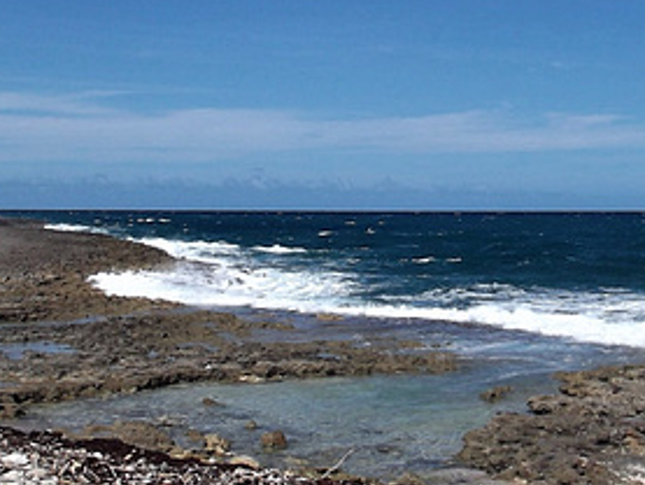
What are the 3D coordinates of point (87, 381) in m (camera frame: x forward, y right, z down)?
(16.12, -3.76, 2.22)

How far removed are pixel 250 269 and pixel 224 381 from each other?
27.5 m

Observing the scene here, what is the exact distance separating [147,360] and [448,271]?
24952 mm

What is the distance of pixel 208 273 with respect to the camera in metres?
40.2

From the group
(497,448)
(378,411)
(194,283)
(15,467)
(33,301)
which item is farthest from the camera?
(194,283)

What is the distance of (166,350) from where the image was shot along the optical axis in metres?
19.4

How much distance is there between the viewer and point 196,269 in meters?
42.5

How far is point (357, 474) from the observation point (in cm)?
1099

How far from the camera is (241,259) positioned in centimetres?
5099

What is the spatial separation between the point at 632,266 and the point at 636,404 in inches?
1202

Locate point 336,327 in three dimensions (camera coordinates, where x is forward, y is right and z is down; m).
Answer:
(23.60, 0.35, 2.03)

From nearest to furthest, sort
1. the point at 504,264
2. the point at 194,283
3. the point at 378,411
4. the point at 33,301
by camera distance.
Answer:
the point at 378,411 → the point at 33,301 → the point at 194,283 → the point at 504,264

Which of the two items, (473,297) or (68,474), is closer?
(68,474)

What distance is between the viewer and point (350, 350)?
63.7ft

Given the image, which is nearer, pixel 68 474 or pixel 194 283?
pixel 68 474

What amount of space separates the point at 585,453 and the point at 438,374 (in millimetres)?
5649

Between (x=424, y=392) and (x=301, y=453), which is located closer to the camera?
(x=301, y=453)

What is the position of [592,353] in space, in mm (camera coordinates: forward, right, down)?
(19638, 5459, 2236)

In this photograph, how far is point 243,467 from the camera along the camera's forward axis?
10.8 metres

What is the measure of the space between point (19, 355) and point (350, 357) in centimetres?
622

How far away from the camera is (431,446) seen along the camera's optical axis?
12276 mm

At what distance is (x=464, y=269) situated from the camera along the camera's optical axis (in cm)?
4298

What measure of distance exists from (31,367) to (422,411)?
23.9ft
